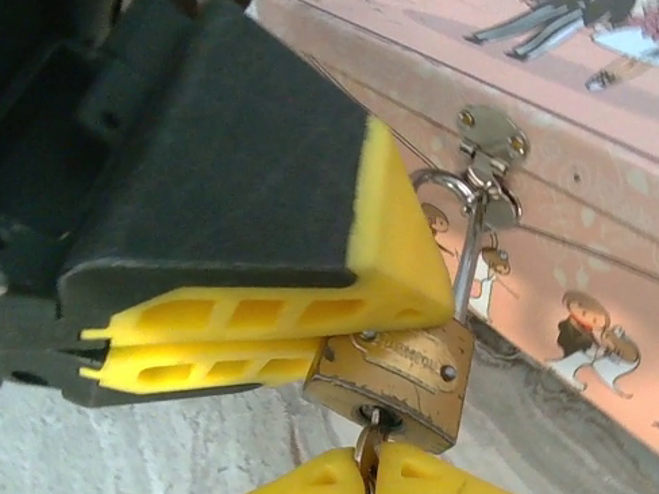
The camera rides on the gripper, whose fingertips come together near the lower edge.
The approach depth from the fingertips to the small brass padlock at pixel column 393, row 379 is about 1 cm.
